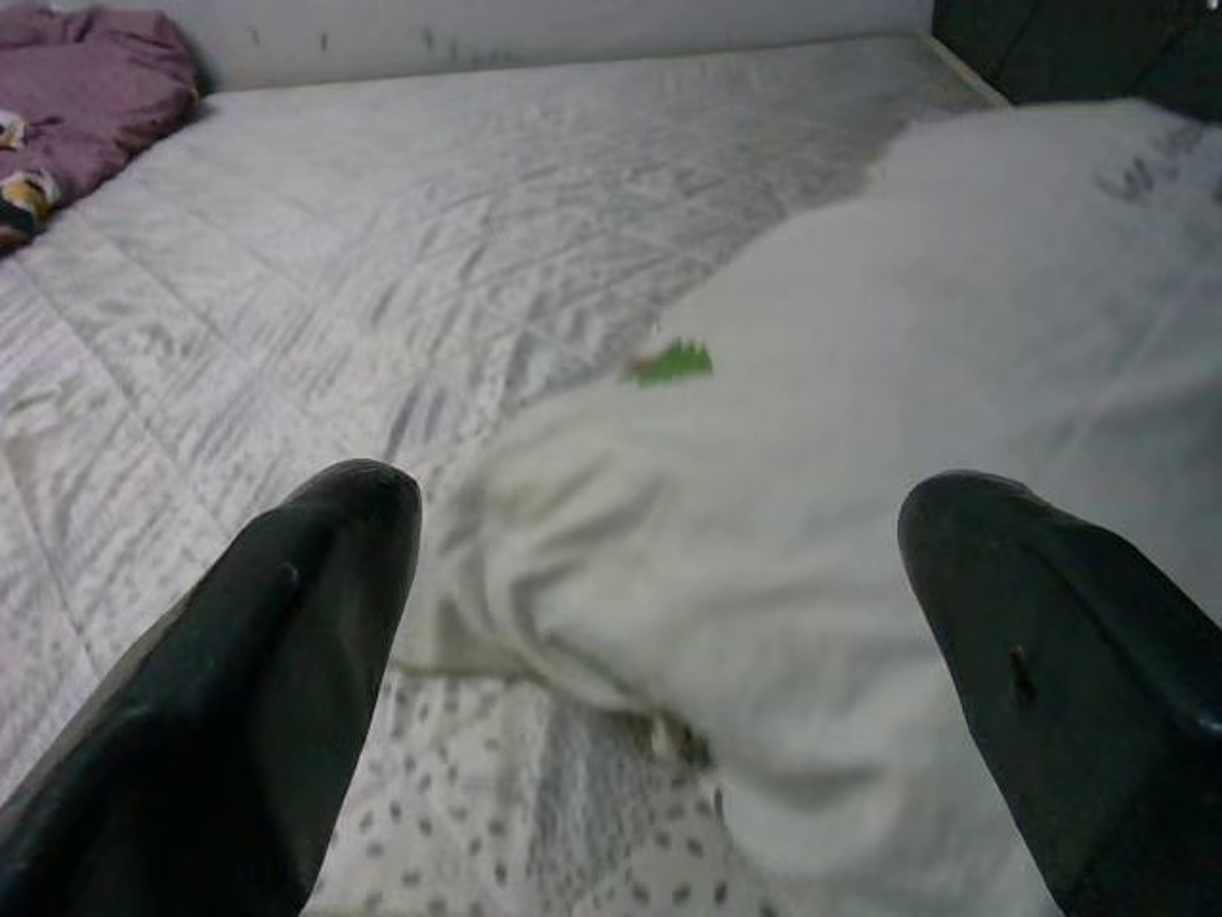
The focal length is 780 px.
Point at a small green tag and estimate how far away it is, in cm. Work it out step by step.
Location: (671, 362)
Edges: (625, 368), (708, 353)
Apparent span = √((708 - 625)² + (368 - 353)²) = 84 px
Actual span ≈ 4.3 cm
Distance = focal length × actual span / apparent span = 780 × 4.3 / 84 = 39.9 cm
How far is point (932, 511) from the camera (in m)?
0.10
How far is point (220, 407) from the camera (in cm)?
62.4
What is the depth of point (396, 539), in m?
0.10
